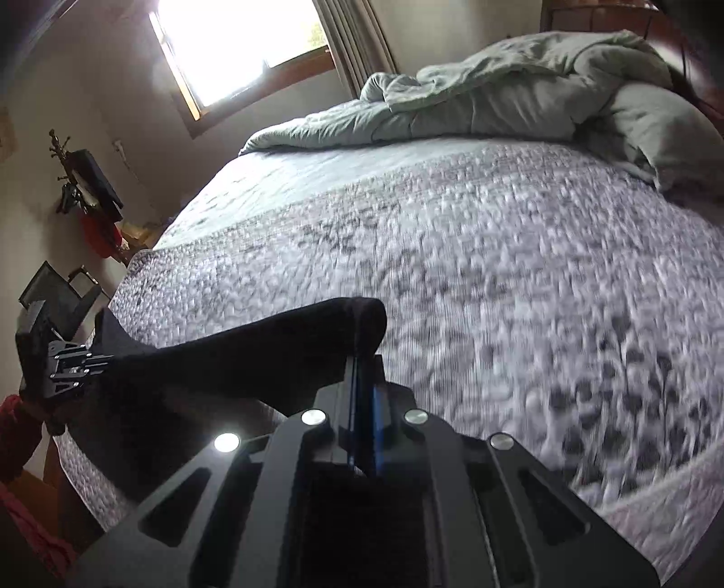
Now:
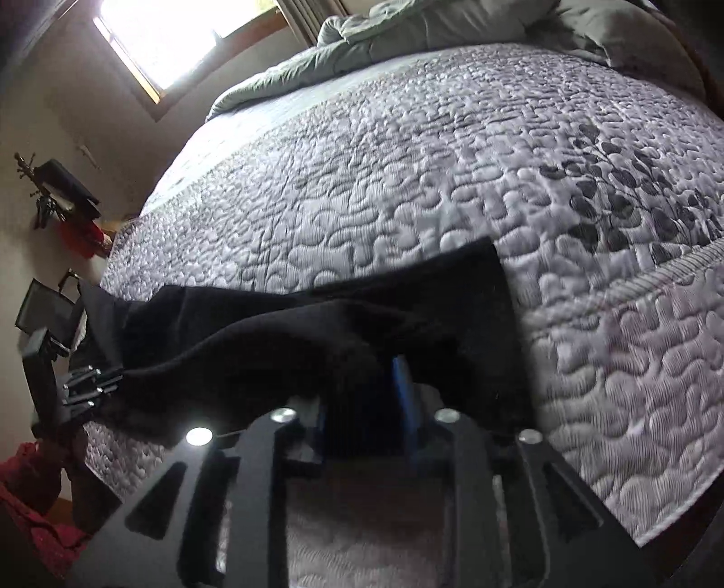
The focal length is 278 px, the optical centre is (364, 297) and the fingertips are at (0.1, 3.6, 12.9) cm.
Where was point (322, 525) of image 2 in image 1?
out of view
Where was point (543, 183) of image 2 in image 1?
[547, 417]
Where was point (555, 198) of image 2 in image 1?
[550, 439]
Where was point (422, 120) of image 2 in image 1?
[451, 272]
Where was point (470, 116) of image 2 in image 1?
[503, 281]
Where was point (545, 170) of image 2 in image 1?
[555, 394]
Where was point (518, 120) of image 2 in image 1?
[551, 302]
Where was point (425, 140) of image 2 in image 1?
[448, 311]
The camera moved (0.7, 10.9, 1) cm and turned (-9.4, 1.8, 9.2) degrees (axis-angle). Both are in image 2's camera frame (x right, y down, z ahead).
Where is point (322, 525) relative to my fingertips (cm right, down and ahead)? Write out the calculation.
Match in image 1: out of view, so can't triangulate
Estimated depth ≈ 10.7 cm
Right of the camera ≈ -2.2 cm
Down from the camera ≈ 11.9 cm
Offset = (right, down, depth) - fingertips = (-2.2, 11.9, 10.7) - (0.1, 3.6, 12.9) = (-2.3, 8.3, -2.2) cm
Would closing now pinch that exact spot? no
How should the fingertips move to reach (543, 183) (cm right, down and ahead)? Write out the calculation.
Match in image 1: (547, 417)
Lens distortion: too large to triangulate
Estimated depth ≈ 14.7 cm
Right of the camera ≈ 12.1 cm
Down from the camera ≈ -7.7 cm
Offset = (right, down, depth) - fingertips = (12.1, -7.7, 14.7) - (0.1, 3.6, 12.9) = (12.0, -11.3, 1.8) cm
Would closing now pinch that exact spot? no
